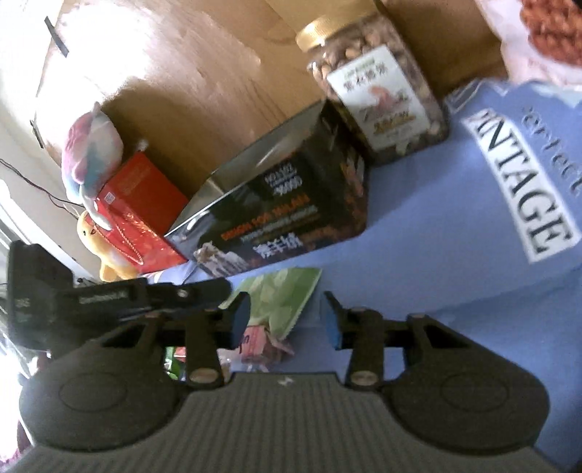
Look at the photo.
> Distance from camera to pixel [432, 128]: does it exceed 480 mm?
no
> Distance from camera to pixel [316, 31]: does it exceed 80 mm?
yes
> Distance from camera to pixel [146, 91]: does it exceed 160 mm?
yes
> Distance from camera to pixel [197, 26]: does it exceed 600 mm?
no
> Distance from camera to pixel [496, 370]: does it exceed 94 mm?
no
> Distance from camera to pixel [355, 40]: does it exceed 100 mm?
yes
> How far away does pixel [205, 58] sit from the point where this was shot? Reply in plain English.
Roughly 300 mm from the viewpoint.
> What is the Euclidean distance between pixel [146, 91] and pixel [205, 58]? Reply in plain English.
Around 128 mm.
